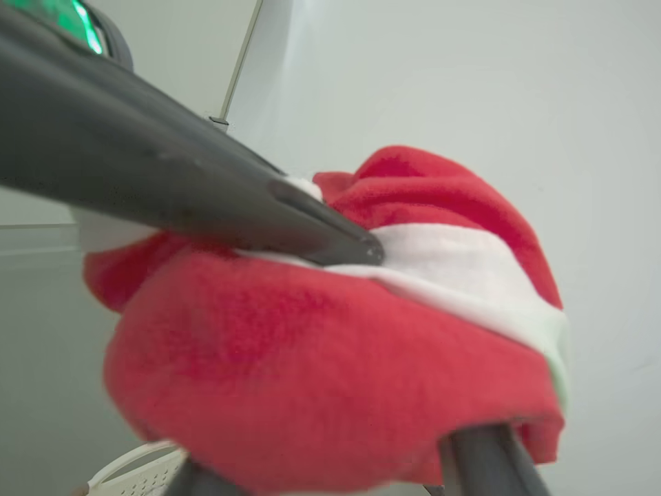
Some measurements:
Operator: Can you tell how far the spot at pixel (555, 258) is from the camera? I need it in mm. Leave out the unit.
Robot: 505
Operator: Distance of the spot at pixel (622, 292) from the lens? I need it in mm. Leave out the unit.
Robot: 441
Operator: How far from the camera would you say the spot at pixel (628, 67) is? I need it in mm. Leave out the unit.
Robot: 439
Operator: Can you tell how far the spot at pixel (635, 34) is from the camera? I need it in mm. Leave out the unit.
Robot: 432
